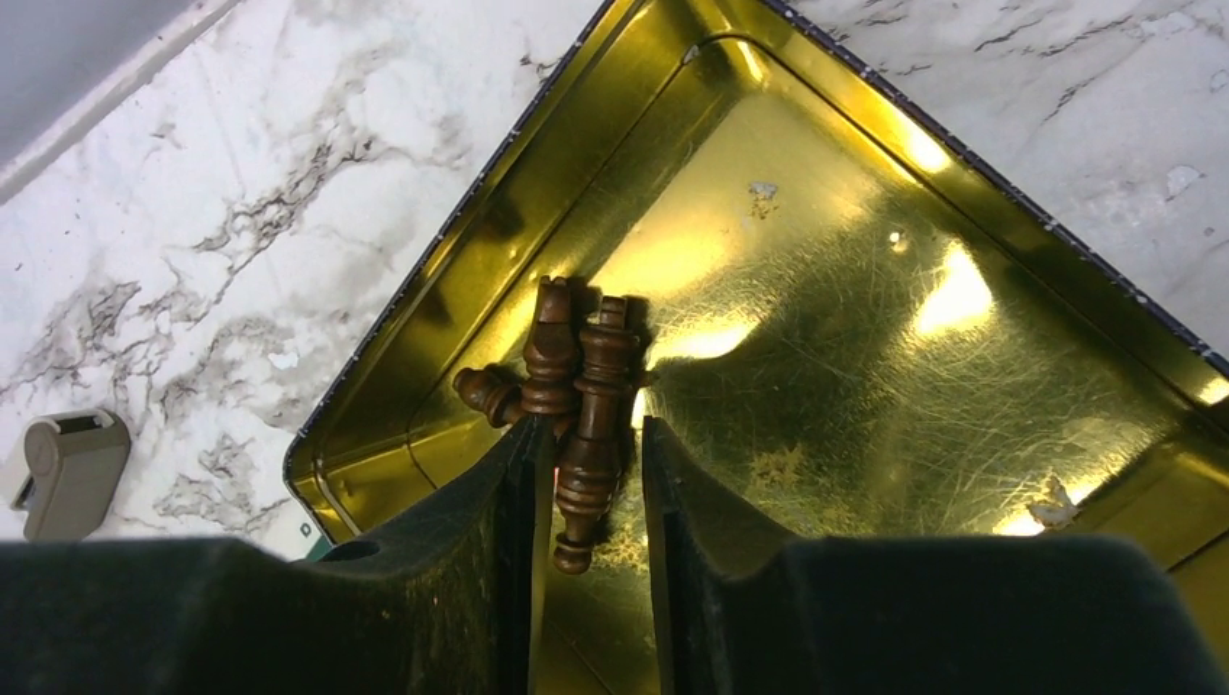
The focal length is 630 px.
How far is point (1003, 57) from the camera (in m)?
0.147
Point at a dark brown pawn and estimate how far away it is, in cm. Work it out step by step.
Position in the image: (590, 466)
Edge pixels: (578, 573), (611, 297)
Span in pixels = √((611 - 578)² + (573 - 297)²) = 278 px
True span ≈ 8.3 cm
Depth = focal length × true span / span in pixels = 630 × 8.3 / 278 = 18.8 cm
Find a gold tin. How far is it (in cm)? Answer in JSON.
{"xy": [910, 361], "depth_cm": 15.7}
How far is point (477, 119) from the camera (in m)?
0.201
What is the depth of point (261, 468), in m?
0.253
